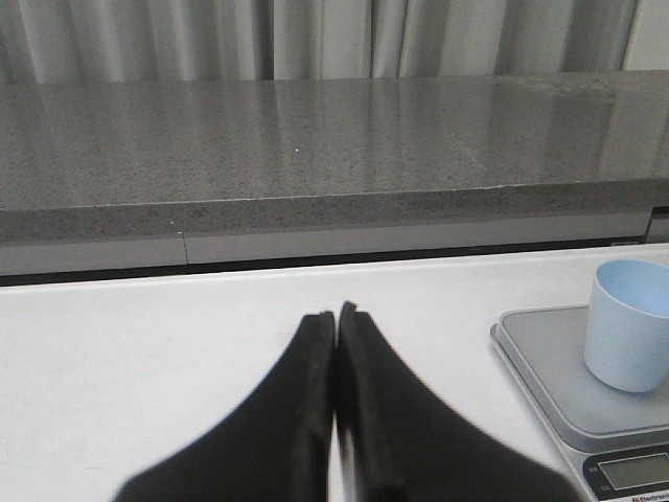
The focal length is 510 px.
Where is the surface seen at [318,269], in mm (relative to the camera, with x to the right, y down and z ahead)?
(-21, 50, 621)

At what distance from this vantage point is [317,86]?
1081 mm

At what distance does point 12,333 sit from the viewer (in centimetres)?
51.6

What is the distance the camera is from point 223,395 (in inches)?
17.57

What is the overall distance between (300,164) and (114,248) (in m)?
0.246

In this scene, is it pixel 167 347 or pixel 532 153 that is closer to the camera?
pixel 167 347

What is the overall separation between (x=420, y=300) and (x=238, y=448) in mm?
513

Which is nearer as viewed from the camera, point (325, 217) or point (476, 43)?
point (325, 217)

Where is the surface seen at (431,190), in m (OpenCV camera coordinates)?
(0.111, -0.043, 0.594)

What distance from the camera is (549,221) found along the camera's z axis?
651 millimetres

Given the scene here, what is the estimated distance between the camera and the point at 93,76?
1.093 meters

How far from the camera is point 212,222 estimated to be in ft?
1.907

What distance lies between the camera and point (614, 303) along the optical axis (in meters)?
0.364

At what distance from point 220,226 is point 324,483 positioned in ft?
1.723

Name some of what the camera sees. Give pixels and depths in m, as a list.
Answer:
- scale (544,366): 0.426 m

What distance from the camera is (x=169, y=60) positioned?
1.104 metres

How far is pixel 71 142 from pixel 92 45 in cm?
41.7

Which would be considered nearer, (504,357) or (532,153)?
(504,357)
